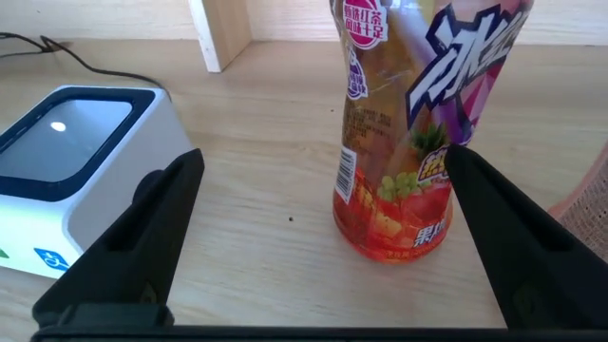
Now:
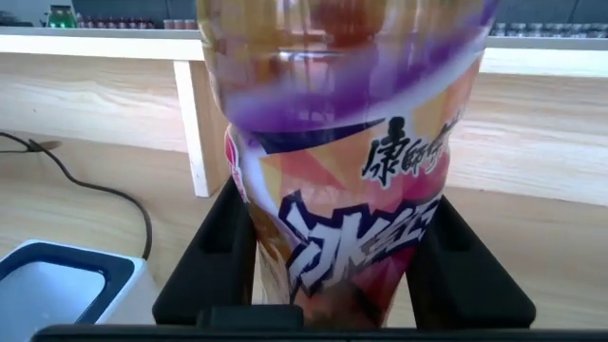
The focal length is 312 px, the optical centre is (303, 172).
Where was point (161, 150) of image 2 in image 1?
[170, 39]
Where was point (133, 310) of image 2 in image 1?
[159, 129]
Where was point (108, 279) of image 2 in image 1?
[134, 106]
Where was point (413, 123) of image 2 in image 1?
out of view
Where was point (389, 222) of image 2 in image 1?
on the gripper
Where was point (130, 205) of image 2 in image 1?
[148, 84]
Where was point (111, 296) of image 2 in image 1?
[140, 115]
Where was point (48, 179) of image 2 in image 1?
[68, 71]
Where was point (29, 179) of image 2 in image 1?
[51, 72]
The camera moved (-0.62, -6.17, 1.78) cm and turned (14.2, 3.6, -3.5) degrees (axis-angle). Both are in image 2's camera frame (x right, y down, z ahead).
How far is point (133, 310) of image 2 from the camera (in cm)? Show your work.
In image 1: (159, 129)
Lens distortion: small
With the camera's turn undone = (159, 129) rotated by (-14.2, -3.6, 3.5) degrees = (136, 197)
Shift in y = 197 - 310 = -113 px
Pixels from centre = 197 - 172 = 25 px
Depth = (focal length * move down - pixels from centre * move ahead) / shift = (312 * (-6.17) - 25 * 1.78) / (-113) = (-1925.04 - 44.5) / (-113) = -1969.54 / (-113) = 17.4 cm
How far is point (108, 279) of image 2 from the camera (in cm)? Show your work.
In image 1: (134, 106)
Lens distortion: small
With the camera's turn undone = (134, 106) rotated by (-14.2, -3.6, 3.5) degrees = (115, 172)
Shift in y = 172 - 279 = -107 px
Pixels from centre = 172 - 172 = 0 px
Depth = (focal length * move down - pixels from centre * move ahead) / shift = (312 * (-6.17) - 0 * 1.78) / (-107) = (-1925.04 - 0) / (-107) = -1925.04 / (-107) = 18.0 cm
